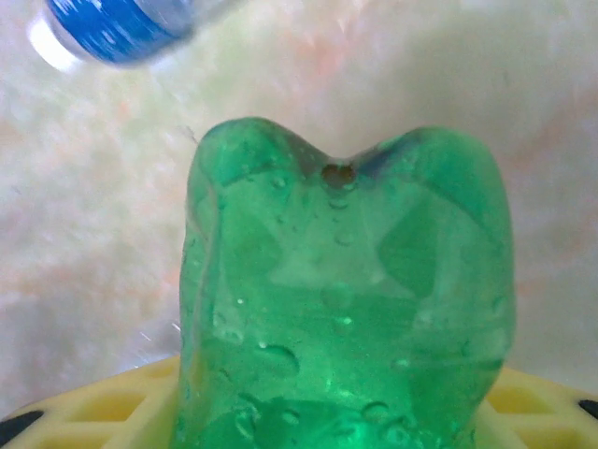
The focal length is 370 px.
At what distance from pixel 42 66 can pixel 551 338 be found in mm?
385

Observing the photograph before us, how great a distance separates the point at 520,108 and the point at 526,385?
0.11 metres

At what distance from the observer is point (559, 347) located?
0.402ft

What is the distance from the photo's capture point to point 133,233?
0.23 metres

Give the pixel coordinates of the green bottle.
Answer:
(345,309)

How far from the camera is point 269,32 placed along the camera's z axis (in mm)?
194

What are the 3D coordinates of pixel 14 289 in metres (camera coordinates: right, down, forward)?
(-0.222, 0.050, 0.278)

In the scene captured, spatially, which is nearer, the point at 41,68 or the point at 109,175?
the point at 109,175

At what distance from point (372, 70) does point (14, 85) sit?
0.32 meters

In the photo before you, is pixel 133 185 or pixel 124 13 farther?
pixel 133 185

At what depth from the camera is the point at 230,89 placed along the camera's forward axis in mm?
202

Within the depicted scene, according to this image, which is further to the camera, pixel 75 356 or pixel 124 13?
pixel 75 356

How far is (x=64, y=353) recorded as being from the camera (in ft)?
0.79

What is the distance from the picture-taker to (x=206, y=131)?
207 mm

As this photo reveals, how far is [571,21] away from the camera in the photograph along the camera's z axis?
0.13 m

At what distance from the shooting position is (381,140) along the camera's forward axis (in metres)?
0.16

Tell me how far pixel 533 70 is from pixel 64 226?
0.958 feet

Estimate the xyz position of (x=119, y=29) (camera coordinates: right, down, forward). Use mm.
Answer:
(-96, -103, 190)
